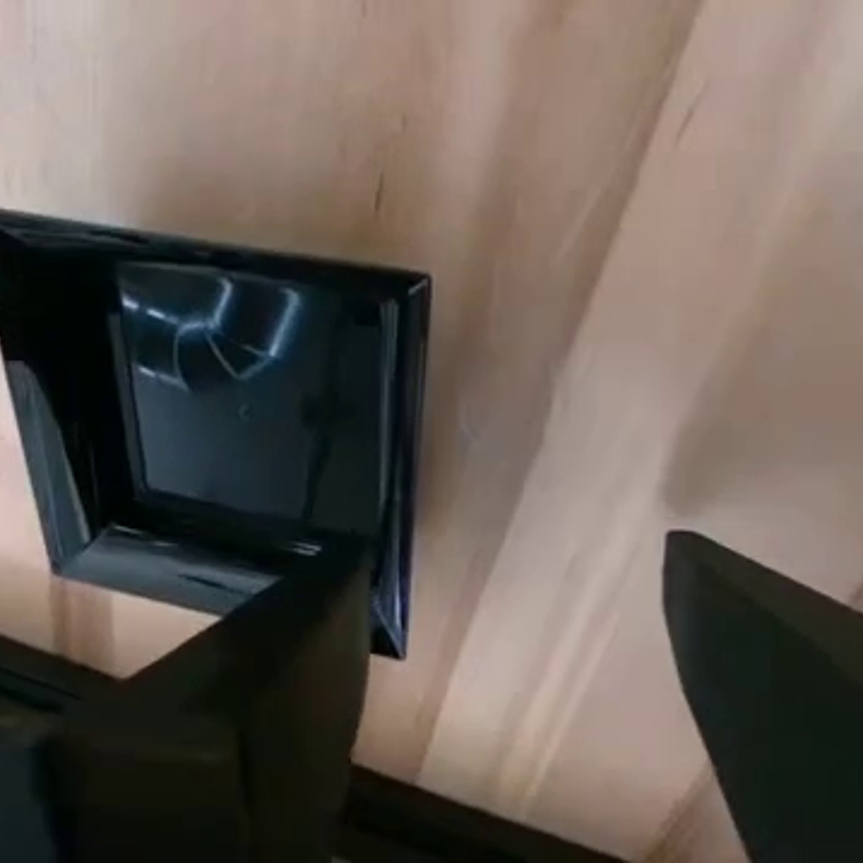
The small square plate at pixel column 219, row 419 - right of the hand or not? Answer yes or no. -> no
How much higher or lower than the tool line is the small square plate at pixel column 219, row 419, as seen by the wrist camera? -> 1.9 cm up
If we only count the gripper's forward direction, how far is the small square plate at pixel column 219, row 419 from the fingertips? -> 1.0 cm
